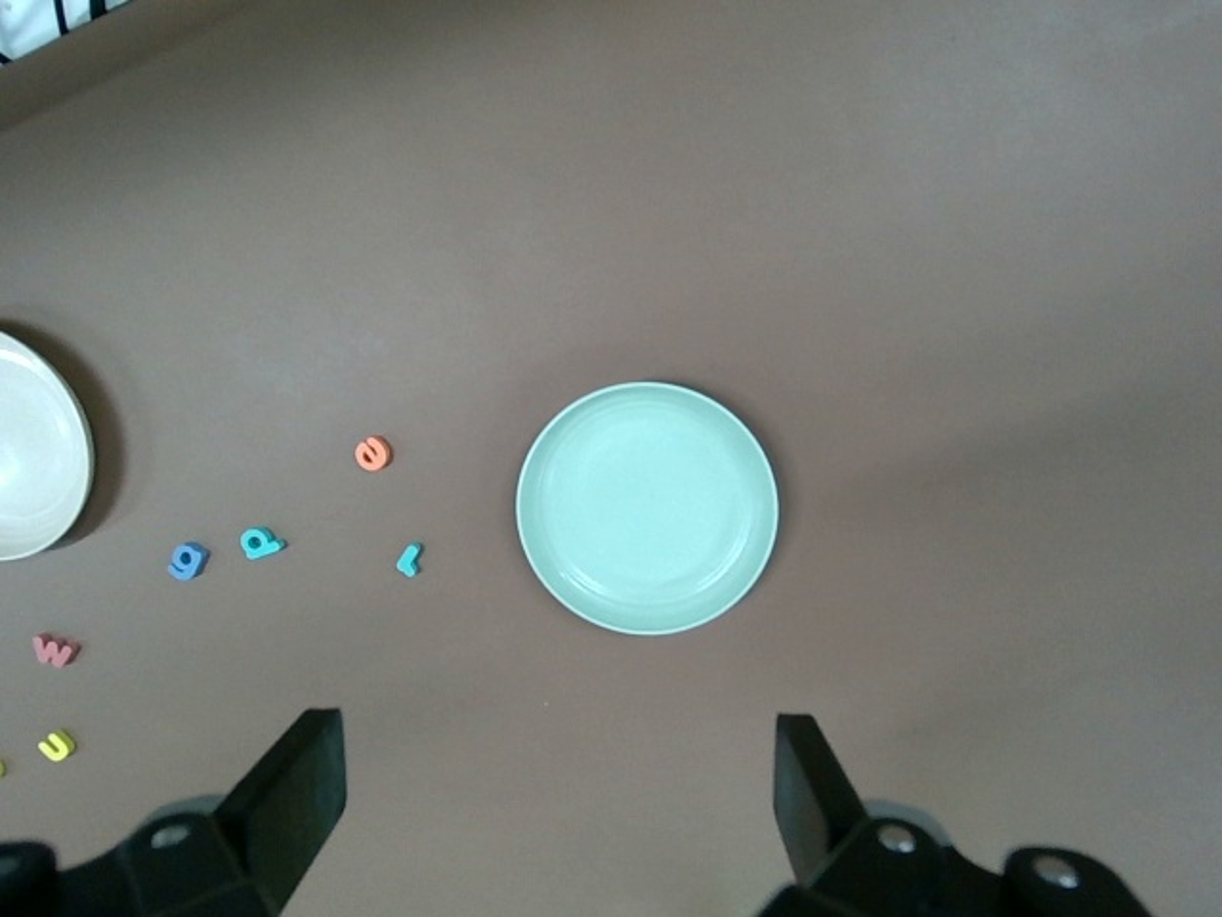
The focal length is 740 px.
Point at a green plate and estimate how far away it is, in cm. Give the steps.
Location: (650, 507)
Opposite edges: (516, 509), (778, 509)
Apparent size = 778 - 516 = 262 px
Real size ≈ 20.0 cm
Distance from the camera = focal length × real size / apparent size = 740 × 20.0 / 262 = 56.5 cm
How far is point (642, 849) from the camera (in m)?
0.651
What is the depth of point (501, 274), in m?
0.561
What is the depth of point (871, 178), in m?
0.524
